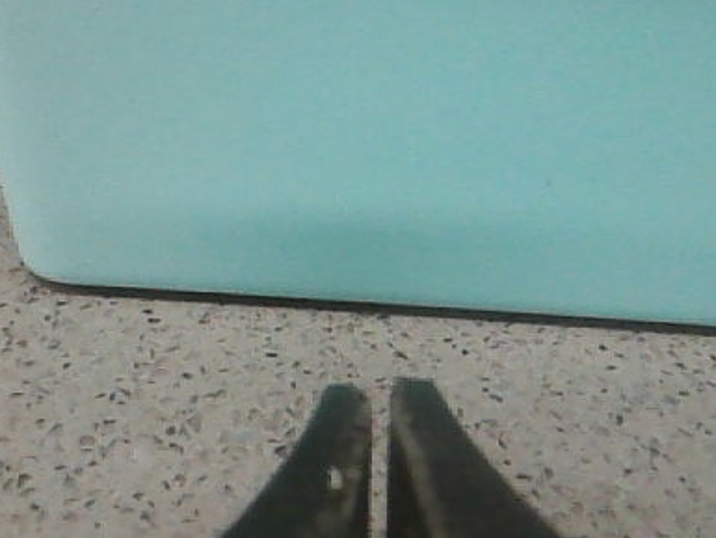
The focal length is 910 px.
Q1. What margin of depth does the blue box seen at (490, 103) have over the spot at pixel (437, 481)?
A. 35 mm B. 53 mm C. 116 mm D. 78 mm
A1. D.

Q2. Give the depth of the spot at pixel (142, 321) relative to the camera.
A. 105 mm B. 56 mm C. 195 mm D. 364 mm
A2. C.

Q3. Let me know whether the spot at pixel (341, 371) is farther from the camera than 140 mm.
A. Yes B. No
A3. A.

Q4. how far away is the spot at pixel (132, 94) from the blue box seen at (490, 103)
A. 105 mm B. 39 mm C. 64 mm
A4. C.

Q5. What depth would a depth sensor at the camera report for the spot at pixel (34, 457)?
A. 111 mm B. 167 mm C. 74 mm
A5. B.

